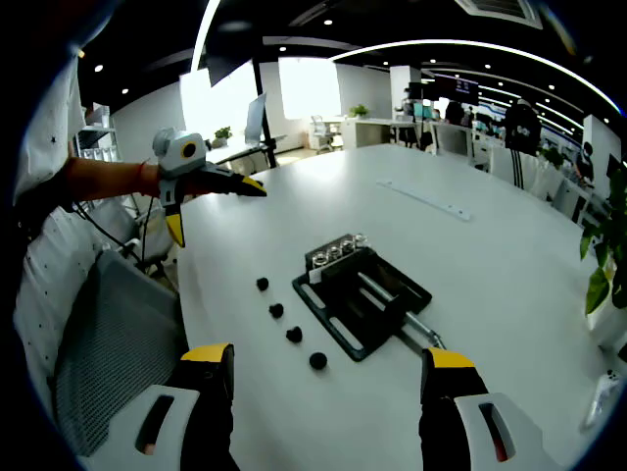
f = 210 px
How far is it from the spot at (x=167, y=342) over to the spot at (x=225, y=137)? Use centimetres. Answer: 317.9
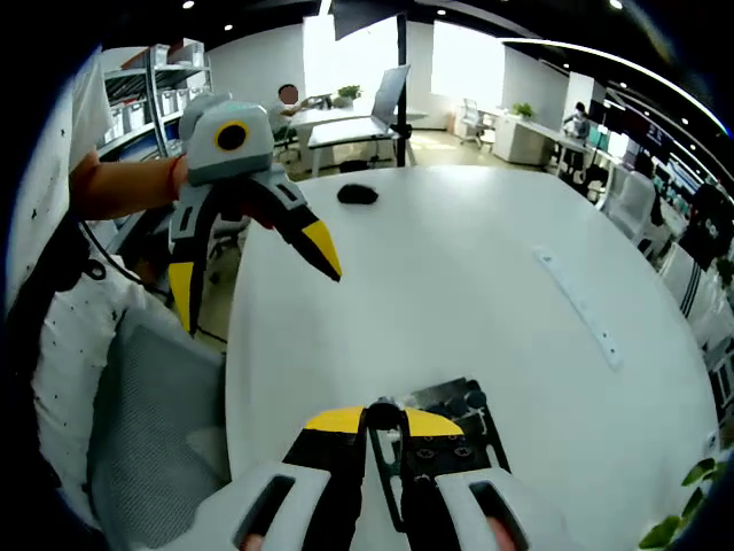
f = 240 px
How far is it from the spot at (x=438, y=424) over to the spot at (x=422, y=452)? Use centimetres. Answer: 2.3
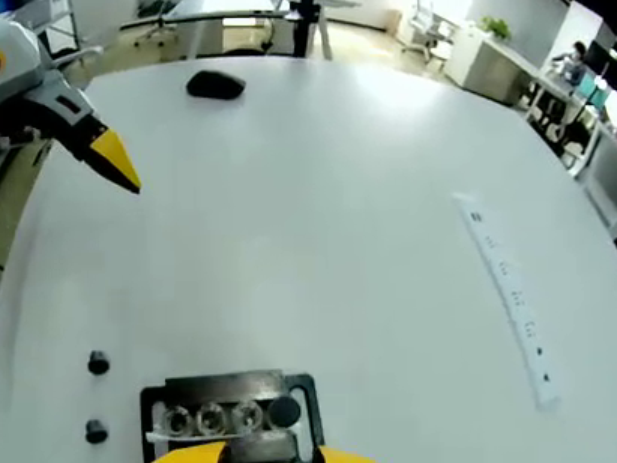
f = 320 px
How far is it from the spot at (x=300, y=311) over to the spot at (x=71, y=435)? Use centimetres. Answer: 22.4
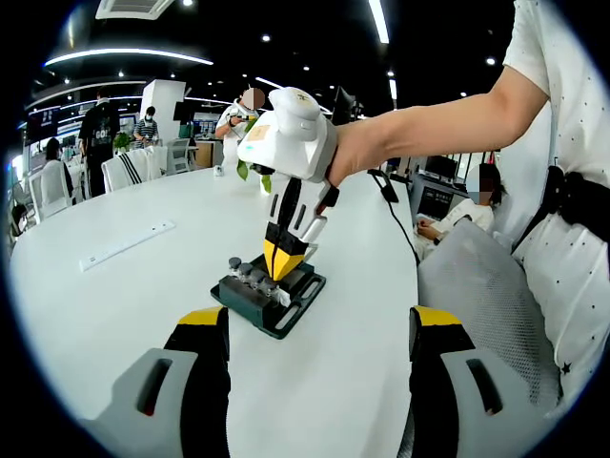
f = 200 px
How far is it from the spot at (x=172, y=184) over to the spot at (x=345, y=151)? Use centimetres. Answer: 82.9
